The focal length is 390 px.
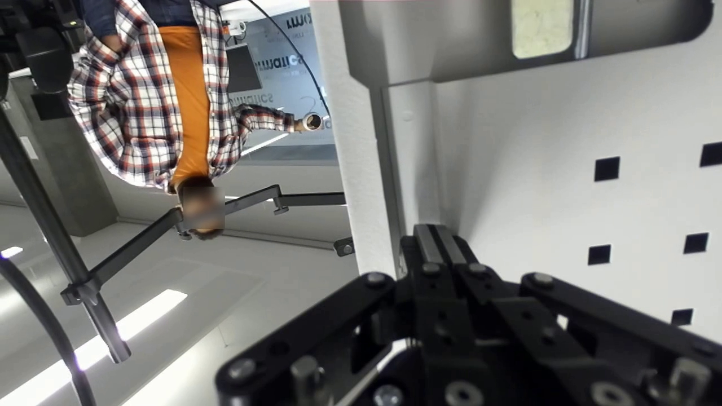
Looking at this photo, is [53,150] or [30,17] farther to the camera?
[53,150]

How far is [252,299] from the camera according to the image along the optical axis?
9.401 ft

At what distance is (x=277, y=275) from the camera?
11.038 feet

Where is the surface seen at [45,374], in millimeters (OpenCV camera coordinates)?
(-1838, 1022, 2299)

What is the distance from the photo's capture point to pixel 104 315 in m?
0.62

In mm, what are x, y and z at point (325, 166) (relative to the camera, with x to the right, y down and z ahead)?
(-284, -354, 3740)

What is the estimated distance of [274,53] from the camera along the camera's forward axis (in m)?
3.47

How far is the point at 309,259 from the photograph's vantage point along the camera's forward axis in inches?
145.86

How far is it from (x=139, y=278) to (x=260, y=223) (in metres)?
1.50

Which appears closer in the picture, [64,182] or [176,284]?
[176,284]

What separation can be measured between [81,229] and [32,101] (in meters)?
1.77

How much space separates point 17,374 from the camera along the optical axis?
2426 mm

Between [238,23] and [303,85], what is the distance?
0.83m

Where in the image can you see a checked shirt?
(143,102)

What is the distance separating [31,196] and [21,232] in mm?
5639

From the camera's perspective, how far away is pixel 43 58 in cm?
319.2

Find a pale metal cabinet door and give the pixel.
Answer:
(525, 129)

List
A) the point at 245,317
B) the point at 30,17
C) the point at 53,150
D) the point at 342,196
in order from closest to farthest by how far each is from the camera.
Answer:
the point at 342,196, the point at 245,317, the point at 30,17, the point at 53,150

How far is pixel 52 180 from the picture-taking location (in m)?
5.16
